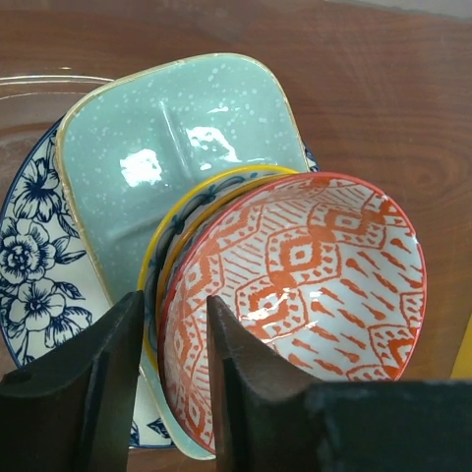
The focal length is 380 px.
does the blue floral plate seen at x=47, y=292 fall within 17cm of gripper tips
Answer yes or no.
Yes
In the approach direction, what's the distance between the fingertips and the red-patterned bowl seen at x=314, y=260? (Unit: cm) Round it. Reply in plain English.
To be level with the red-patterned bowl seen at x=314, y=260, the gripper must still advance 3cm.
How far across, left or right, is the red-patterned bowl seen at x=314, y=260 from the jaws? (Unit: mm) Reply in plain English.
To line the gripper up with the red-patterned bowl seen at x=314, y=260, it needs to move 65mm right.
